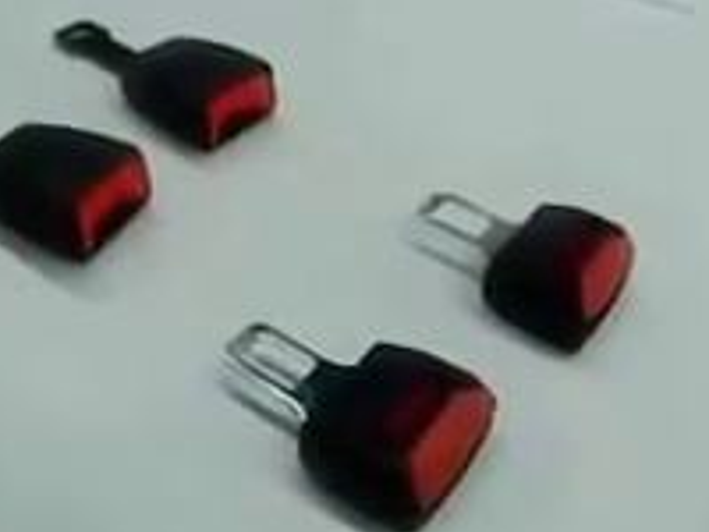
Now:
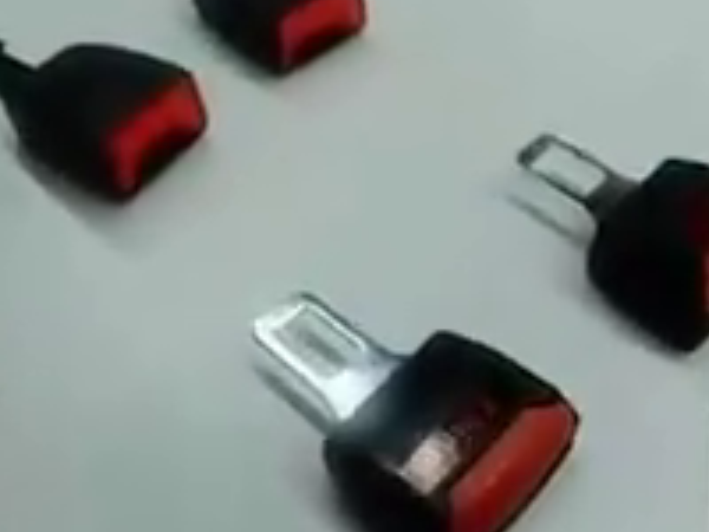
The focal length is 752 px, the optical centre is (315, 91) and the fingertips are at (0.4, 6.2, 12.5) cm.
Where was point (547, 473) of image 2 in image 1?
[476, 446]
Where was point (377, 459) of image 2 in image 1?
[344, 438]
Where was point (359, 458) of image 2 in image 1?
[329, 439]
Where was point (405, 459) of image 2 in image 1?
[367, 435]
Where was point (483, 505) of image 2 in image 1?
[433, 472]
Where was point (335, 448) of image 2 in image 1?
[307, 435]
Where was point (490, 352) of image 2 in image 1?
[424, 356]
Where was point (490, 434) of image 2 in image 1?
[433, 417]
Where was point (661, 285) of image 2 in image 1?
[544, 303]
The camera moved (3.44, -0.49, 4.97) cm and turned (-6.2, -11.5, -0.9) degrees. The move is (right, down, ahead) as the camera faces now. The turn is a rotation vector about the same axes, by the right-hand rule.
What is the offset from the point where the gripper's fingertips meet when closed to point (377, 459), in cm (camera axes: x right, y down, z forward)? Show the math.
Match in image 1: (344, 438)
Lens distortion: large, but it mostly cancels out here
With the camera's turn undone = (344, 438) rotated by (6.2, 11.5, 0.9) degrees = (489, 353)
Disparity in x = 489 - 377 = 112 px
Pixels from centre = 489 - 315 = 174 px
Depth = (focal length × move right - pixels from centre × move ahead) / disparity = (752 × 3.44 - 174 × 4.97) / 112 = (2586.88 - 864.78) / 112 = 1722.1 / 112 = 15.4 cm
Right of the camera ≈ 1.4 cm
Down from the camera ≈ 8.3 cm
Offset = (right, down, depth) - fingertips = (1.4, 8.3, 15.4) - (0.4, 6.2, 12.5) = (1.0, 2.1, 2.9) cm
Between the fingers? no
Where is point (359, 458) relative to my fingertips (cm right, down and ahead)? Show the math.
Match in image 1: (329, 439)
Lens distortion: large, but it mostly cancels out here
With the camera's turn undone = (329, 439) rotated by (6.2, 11.5, 0.9) degrees = (474, 352)
Disparity in x = 474 - 359 = 115 px
Pixels from centre = 474 - 315 = 159 px
Depth = (focal length × move right - pixels from centre × move ahead) / disparity = (752 × 3.44 - 159 × 4.97) / 115 = (2586.88 - 790.23) / 115 = 1796.65 / 115 = 15.6 cm
Right of the camera ≈ 1.0 cm
Down from the camera ≈ 8.3 cm
Offset = (right, down, depth) - fingertips = (1.0, 8.3, 15.6) - (0.4, 6.2, 12.5) = (0.6, 2.1, 3.1) cm
Between the fingers? no
